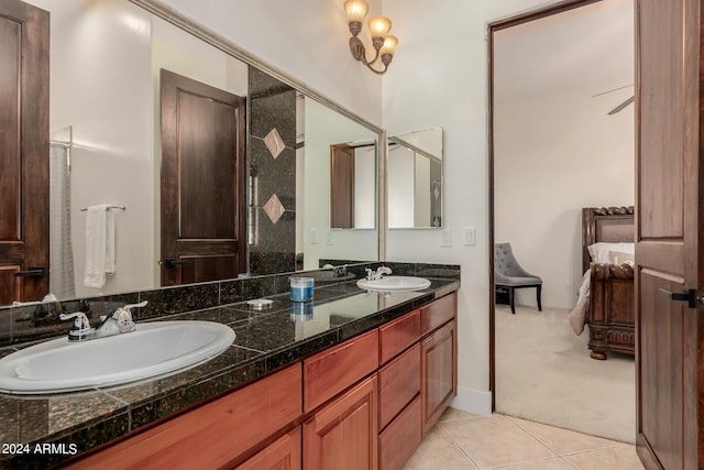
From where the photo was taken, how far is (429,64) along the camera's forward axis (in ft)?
8.16

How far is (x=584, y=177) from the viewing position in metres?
4.85

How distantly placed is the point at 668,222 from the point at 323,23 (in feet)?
6.51

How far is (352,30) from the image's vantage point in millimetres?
2178

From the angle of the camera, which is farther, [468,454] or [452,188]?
[452,188]

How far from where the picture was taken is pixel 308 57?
195 centimetres

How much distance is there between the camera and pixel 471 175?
2328 millimetres

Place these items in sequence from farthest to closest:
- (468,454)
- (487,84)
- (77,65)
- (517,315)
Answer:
(517,315)
(487,84)
(468,454)
(77,65)

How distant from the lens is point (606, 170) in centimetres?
471

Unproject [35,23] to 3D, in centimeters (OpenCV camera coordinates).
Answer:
(-86, -57, 95)

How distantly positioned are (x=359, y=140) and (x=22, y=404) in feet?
7.35

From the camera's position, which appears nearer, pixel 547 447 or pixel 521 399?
pixel 547 447

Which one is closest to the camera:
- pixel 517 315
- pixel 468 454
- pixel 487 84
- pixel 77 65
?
pixel 77 65

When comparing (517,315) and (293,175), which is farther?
(517,315)

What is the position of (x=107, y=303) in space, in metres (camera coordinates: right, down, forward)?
(-0.75, 0.21, 1.07)

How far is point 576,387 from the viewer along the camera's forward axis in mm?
2596

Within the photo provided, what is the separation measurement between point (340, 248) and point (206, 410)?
5.22 ft

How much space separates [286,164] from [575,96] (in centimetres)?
494

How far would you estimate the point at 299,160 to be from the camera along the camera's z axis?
1917 millimetres

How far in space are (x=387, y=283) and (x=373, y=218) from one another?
61 centimetres

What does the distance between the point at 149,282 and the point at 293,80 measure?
4.00ft

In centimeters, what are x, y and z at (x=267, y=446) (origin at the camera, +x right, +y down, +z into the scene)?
(-21, 52, 86)

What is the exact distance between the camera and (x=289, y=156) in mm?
1835
